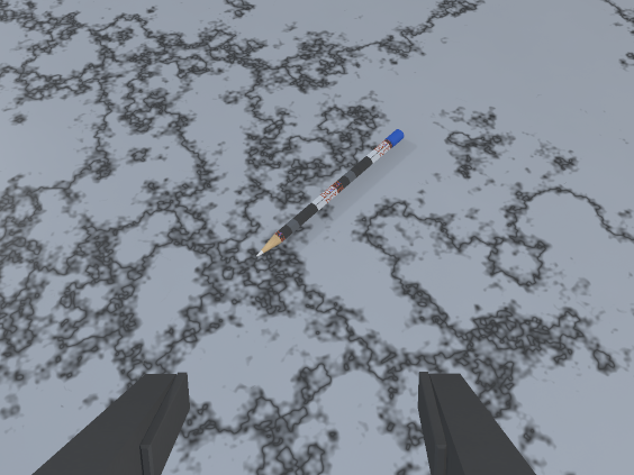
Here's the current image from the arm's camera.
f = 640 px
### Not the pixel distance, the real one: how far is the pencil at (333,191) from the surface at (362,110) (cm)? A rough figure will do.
8

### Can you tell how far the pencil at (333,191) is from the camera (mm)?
380

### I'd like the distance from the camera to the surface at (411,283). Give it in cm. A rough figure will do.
35

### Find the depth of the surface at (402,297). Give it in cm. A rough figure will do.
34

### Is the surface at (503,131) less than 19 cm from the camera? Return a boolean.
false

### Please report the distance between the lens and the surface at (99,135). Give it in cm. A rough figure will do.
42

